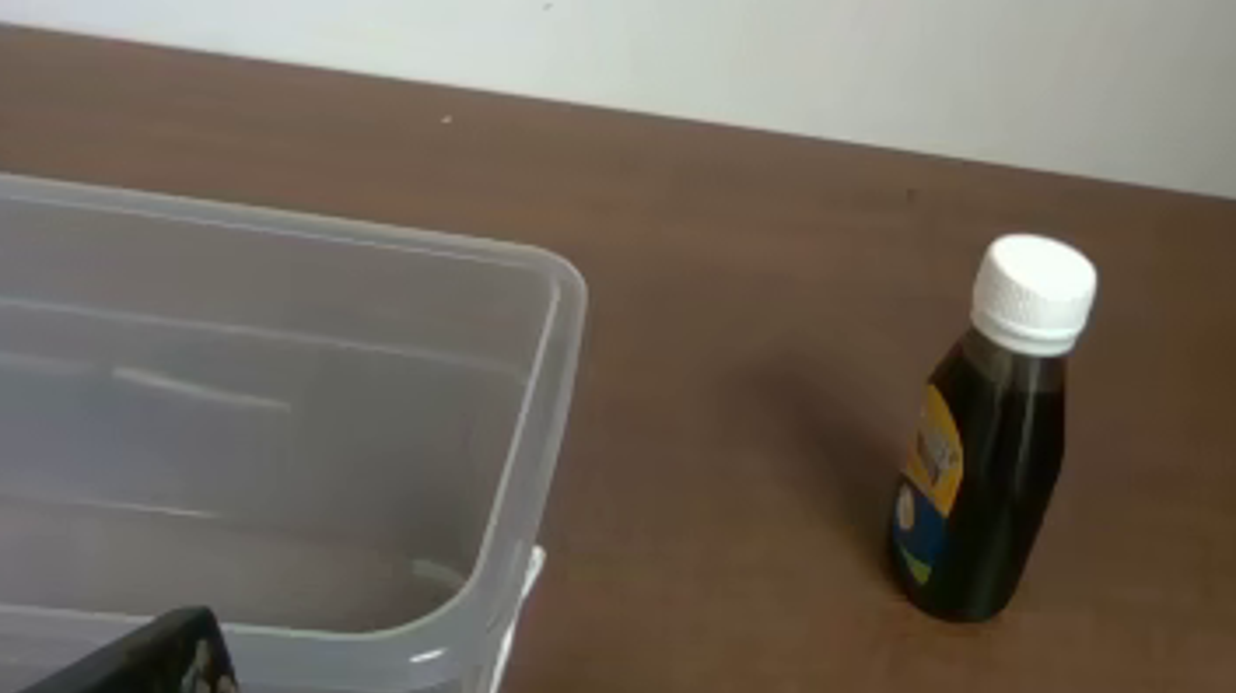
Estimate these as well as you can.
Q: Which one is physically more compact, the dark bottle at (978, 484) or the white cap at (1041, 278)?
A: the white cap
Q: Where the dark bottle at (978, 484) is the reference, is the container at (68, 404) right or left of it in the photo?
A: left
Q: Is the container at (68, 404) found to the left or right of the white cap at (1041, 278) in this wrist-cam image?
A: left
